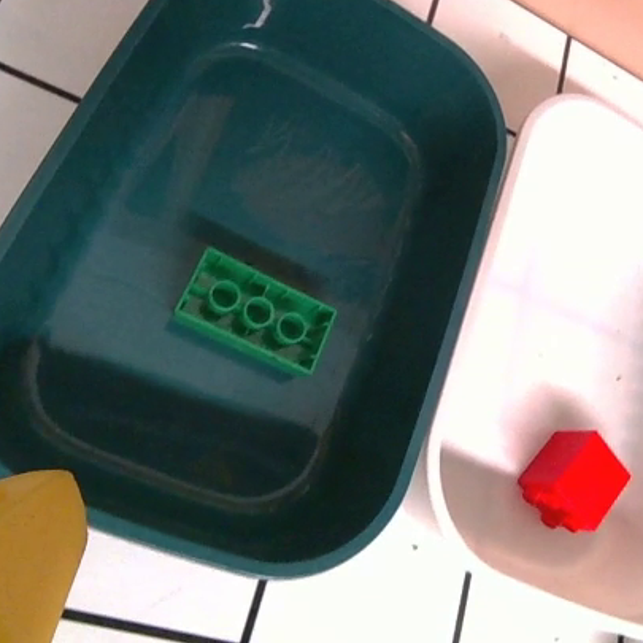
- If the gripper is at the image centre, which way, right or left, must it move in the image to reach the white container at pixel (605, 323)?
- Right
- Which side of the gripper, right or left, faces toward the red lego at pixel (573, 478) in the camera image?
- Right
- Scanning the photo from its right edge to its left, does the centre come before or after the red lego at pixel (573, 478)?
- After
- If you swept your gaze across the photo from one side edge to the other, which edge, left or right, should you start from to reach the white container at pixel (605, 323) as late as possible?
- Left
